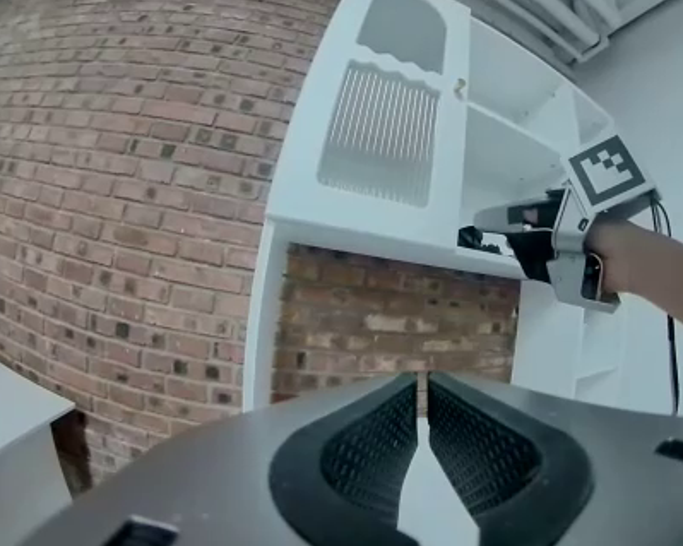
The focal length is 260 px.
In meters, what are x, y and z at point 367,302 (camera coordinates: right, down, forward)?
(0.068, 0.080, 0.709)

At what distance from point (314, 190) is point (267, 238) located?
3.70 inches

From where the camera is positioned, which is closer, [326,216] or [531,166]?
[326,216]

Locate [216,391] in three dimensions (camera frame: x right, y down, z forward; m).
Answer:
(-0.334, 0.303, 0.660)

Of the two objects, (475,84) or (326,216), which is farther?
(475,84)

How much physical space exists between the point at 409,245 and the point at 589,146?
1.000ft

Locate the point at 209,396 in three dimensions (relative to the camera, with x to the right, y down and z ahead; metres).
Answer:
(-0.354, 0.317, 0.658)

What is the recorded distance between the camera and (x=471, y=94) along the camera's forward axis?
27.21 inches

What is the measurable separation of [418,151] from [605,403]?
96.3 cm

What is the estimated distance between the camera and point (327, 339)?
69.6cm

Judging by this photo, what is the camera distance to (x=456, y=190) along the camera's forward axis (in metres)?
0.40

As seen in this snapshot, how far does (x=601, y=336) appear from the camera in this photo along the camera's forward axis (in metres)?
0.56

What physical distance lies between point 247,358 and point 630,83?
73.18 inches

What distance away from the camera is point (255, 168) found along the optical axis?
676 mm

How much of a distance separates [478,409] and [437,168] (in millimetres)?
410

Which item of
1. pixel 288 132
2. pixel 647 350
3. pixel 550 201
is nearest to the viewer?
pixel 550 201

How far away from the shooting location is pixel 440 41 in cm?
40.7

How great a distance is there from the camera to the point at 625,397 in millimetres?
473

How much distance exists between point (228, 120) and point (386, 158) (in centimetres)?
53.3

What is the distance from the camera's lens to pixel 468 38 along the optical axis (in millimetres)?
410

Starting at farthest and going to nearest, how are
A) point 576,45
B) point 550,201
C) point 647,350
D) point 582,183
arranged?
point 576,45, point 647,350, point 550,201, point 582,183

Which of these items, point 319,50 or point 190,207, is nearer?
point 319,50

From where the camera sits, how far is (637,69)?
0.49 meters
